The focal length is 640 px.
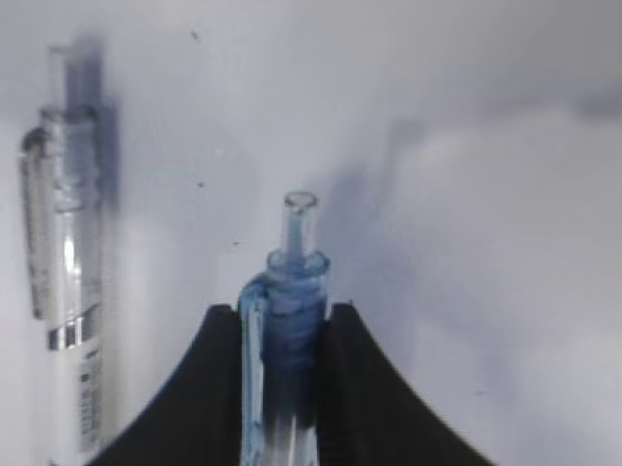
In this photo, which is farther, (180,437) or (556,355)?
(556,355)

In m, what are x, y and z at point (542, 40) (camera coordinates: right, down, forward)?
(0.043, -0.036, 0.122)

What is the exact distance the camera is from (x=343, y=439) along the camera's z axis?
0.09 metres

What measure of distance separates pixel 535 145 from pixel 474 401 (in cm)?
6.4

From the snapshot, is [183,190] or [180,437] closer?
[180,437]

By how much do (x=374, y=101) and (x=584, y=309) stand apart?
68 mm

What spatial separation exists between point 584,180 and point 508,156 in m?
0.02

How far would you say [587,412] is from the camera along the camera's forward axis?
0.16 meters

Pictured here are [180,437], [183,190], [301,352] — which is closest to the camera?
[180,437]

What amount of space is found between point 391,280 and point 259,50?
0.06 m

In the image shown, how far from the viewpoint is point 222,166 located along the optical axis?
13.2 centimetres

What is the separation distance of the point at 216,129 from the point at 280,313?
0.136ft

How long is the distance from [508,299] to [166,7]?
95 millimetres

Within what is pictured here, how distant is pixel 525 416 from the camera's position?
161 millimetres

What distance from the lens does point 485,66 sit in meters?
0.12

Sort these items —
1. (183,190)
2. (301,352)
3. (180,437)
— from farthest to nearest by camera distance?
(183,190), (301,352), (180,437)

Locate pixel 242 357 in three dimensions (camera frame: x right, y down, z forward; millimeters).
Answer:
(-10, 19, 100)

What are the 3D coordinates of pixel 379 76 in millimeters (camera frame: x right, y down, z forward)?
(13, -30, 124)

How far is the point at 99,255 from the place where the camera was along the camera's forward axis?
136 millimetres

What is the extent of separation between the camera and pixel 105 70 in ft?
0.40

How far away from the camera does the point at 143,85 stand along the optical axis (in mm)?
124

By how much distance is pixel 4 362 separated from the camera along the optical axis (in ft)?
0.50

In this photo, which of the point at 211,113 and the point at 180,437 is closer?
the point at 180,437
